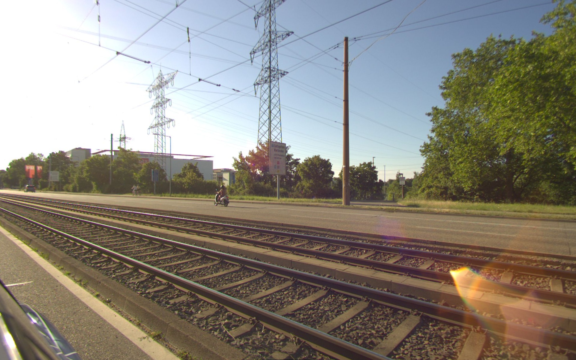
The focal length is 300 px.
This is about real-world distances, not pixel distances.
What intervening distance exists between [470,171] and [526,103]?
8537 millimetres

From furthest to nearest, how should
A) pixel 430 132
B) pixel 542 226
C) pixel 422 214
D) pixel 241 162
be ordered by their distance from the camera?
pixel 241 162 → pixel 430 132 → pixel 422 214 → pixel 542 226

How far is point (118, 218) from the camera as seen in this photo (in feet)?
46.7

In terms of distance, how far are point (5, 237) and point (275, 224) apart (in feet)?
26.0

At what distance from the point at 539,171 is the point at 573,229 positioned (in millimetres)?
18133

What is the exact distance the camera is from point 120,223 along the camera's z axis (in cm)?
1170

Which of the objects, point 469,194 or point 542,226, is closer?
point 542,226

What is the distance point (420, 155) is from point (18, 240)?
36.7 m

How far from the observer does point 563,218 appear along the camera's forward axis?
13220 millimetres

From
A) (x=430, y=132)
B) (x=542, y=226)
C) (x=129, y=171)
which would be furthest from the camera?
(x=129, y=171)

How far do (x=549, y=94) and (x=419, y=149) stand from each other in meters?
19.7

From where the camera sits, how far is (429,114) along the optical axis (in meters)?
35.8

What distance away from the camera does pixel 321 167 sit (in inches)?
1413

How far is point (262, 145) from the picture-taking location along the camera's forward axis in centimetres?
4643

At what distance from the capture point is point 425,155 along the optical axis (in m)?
35.8

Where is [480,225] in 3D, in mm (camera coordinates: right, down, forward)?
(7420, 1712, 11264)

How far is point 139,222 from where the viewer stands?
12648 mm

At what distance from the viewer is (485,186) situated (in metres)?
32.1

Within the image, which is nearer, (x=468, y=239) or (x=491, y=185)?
(x=468, y=239)

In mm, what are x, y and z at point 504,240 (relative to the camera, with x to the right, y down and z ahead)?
(5763, 1565, 7816)

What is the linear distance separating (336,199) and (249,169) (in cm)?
1951

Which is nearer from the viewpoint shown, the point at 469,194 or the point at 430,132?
the point at 469,194

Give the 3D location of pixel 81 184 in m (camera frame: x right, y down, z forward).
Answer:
(-47.59, 1.12, 70.41)
